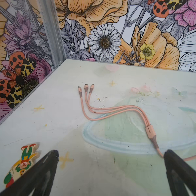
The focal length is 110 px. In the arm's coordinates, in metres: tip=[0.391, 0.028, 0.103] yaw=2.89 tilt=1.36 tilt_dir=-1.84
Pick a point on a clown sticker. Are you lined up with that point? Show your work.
Clown sticker: at (23, 162)
Spot straight below the gripper: (107, 189)
Offset right in the image: about -0.125 m
Offset up in the image: about 0.030 m
Image right, in the arm's axes = (cos(yaw), sin(yaw)) = (cos(2.89), sin(2.89)) = (-0.969, 0.249)
Image up, in the arm's axes = (-sin(yaw), cos(yaw)) = (-0.249, -0.969)
Move = offset right * image right + offset up * image up = -0.125 * (-0.969, 0.249) + 0.030 * (-0.249, -0.969) = (0.114, -0.060) m
Goal = tip + move = (0.391, 0.028) + (0.114, -0.060) = (0.505, -0.032) m
Distance to move = sqrt(0.114^2 + (-0.060)^2) = 0.129 m
Lined up (within 0.02 m)? 0.129 >= 0.02, so no
